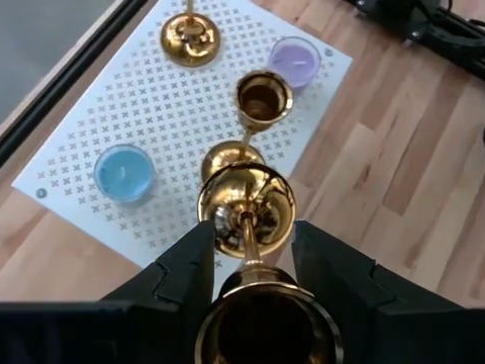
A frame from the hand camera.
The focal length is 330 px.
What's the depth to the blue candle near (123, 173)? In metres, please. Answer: Looks like 0.289m.
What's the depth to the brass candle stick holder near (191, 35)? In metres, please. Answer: Looks like 0.358m.
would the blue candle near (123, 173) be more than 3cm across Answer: yes
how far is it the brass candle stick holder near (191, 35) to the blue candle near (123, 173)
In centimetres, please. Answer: Close to 17.6cm.
